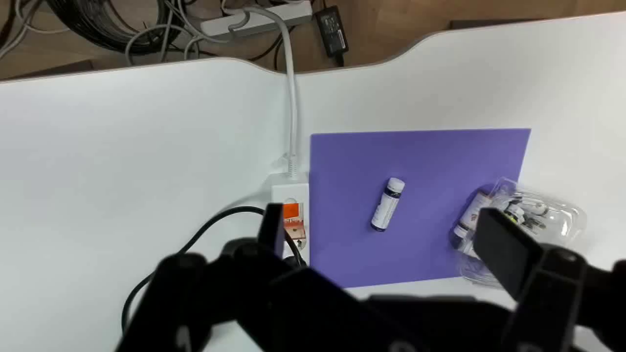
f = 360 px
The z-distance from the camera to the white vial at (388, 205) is 50.3 cm.
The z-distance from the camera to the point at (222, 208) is 48.9 cm.
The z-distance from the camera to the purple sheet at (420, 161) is 51.3 cm.
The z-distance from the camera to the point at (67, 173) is 43.3 cm.
